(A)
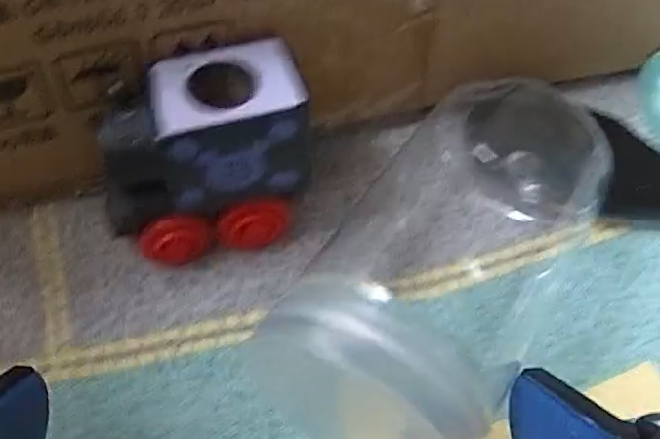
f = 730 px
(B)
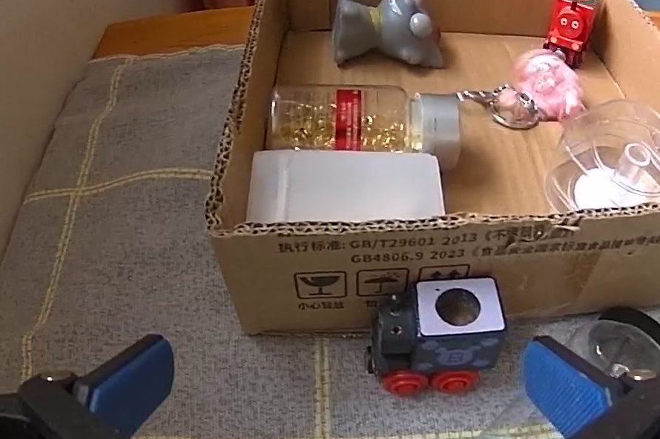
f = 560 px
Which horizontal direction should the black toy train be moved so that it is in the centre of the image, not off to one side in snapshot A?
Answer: Right
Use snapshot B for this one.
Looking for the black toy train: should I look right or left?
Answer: Right
